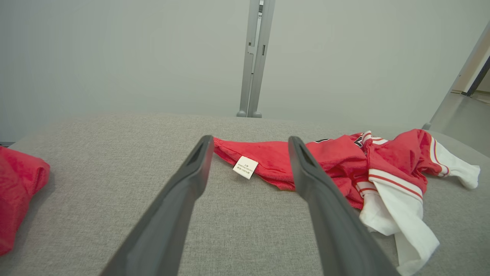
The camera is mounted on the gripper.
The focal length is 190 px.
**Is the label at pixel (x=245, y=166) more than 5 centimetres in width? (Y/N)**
N.

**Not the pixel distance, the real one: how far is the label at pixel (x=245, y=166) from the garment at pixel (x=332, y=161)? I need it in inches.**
Somewhere around 4.5 inches.

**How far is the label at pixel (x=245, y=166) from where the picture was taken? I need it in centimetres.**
That's 25.0 centimetres.

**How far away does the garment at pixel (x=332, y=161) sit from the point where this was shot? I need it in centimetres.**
Somewhere near 23.9 centimetres.

